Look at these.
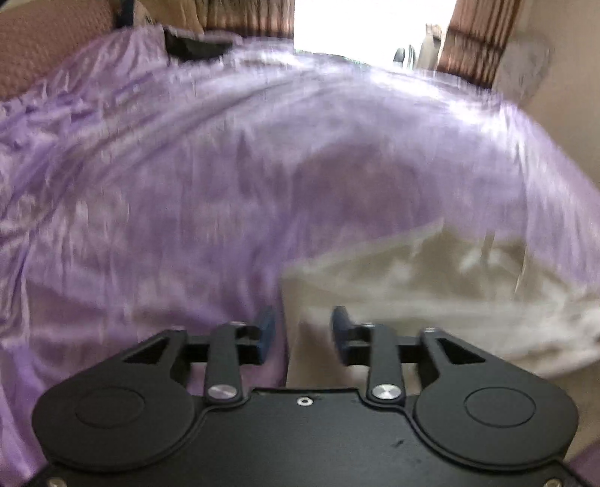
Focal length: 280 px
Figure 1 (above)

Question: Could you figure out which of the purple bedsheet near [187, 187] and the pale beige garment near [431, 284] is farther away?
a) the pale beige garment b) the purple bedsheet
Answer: b

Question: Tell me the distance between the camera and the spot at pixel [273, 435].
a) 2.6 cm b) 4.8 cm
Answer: b

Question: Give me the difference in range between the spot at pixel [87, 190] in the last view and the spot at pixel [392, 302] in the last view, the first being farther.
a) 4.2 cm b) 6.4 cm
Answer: b

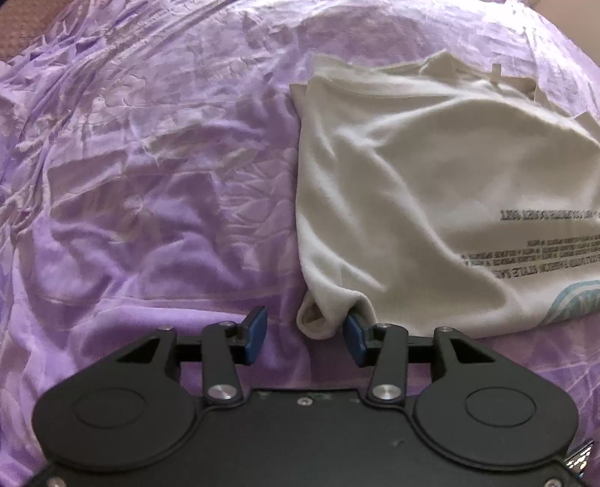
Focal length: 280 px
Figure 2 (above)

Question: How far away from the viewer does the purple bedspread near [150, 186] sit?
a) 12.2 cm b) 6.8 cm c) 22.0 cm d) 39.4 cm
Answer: c

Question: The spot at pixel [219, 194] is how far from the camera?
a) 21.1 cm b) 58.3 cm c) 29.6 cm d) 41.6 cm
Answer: a

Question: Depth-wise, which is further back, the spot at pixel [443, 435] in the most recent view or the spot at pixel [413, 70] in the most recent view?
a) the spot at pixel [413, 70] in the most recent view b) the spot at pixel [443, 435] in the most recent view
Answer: a

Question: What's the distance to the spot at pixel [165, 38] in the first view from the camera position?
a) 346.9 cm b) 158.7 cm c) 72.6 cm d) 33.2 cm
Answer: c

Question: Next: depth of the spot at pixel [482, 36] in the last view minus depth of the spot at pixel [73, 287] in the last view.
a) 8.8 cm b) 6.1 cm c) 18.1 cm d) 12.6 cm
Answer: c

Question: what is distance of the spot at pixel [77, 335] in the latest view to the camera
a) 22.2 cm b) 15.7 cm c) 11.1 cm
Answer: b

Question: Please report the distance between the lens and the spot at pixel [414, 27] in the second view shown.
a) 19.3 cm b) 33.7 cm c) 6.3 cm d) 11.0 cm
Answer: b

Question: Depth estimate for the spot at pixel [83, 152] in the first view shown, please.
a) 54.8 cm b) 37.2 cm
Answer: b

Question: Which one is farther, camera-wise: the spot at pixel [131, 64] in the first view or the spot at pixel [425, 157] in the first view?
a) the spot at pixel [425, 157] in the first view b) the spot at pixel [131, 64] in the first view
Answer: b

